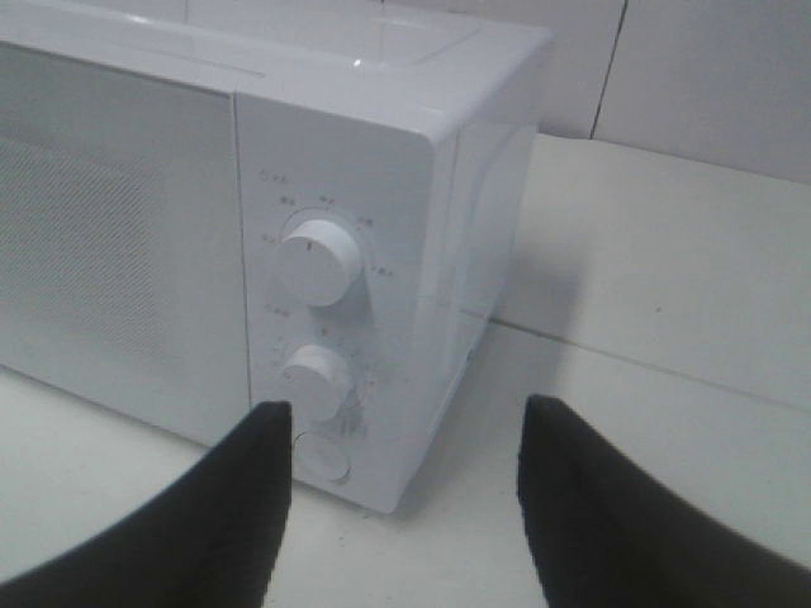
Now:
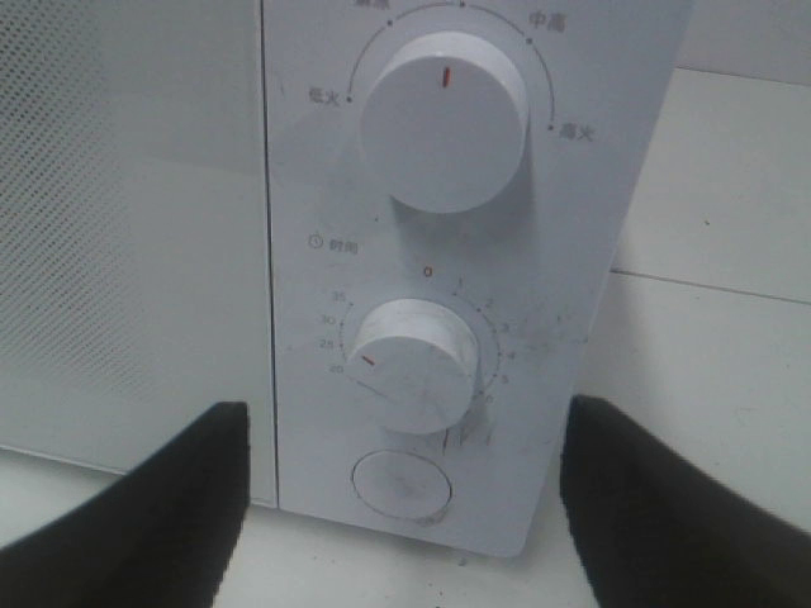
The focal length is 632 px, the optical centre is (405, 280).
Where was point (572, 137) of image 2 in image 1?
[384, 274]
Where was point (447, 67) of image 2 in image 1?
[310, 242]
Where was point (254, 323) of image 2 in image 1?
[239, 348]
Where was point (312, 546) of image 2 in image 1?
hidden
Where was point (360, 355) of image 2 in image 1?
[283, 372]
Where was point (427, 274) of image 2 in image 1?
[324, 333]
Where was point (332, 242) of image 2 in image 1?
[276, 310]
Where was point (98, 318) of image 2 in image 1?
[161, 334]
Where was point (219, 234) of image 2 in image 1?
[221, 298]
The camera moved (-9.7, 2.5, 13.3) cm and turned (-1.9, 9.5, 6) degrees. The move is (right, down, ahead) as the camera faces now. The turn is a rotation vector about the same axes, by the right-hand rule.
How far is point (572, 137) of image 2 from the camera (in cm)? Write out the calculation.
In image 1: (384, 274)
Lens distortion: small
With the camera's turn undone = (384, 274) rotated by (1.9, -9.5, -6) degrees = (276, 261)
Disparity in x = 276 - 572 = -296 px
Pixels from centre = 276 - 405 = -129 px
Depth = (focal length * move right - pixels from centre * move ahead) / disparity = (632 * (-9.7) - (-129) * 13.3) / (-296) = (-6130.4 - (-1715.7)) / (-296) = -4414.7 / (-296) = 14.9 cm
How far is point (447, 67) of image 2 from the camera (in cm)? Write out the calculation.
In image 1: (310, 242)
Lens distortion: small
With the camera's turn undone = (310, 242) rotated by (1.9, -9.5, -6) degrees = (194, 235)
Disparity in x = 194 - 447 = -253 px
Pixels from centre = 194 - 405 = -211 px
Depth = (focal length * move right - pixels from centre * move ahead) / disparity = (632 * (-9.7) - (-211) * 13.3) / (-253) = (-6130.4 - (-2806.3)) / (-253) = -3324.1 / (-253) = 13.1 cm
